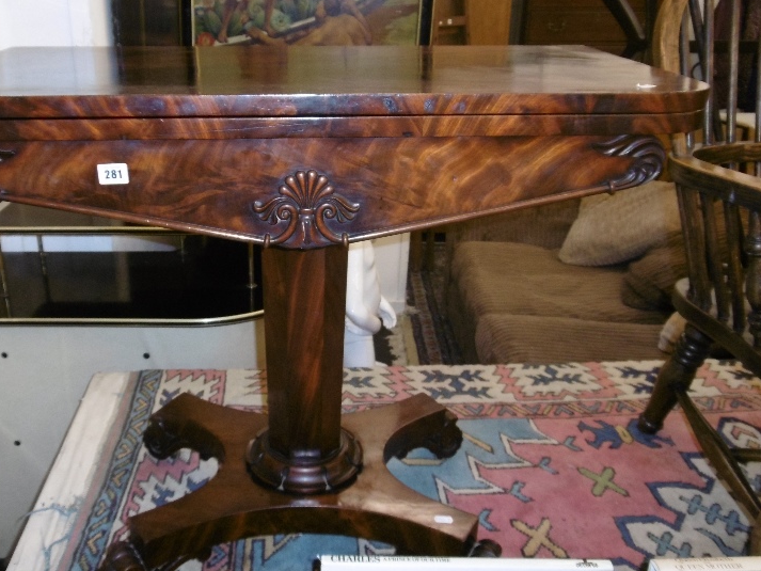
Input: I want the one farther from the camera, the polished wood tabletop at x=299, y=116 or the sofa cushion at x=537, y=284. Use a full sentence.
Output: Comparing the sofa cushion at x=537, y=284 and the polished wood tabletop at x=299, y=116, the more distant object is the sofa cushion.
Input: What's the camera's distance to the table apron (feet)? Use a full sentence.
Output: The depth of the table apron is 4.1 feet.
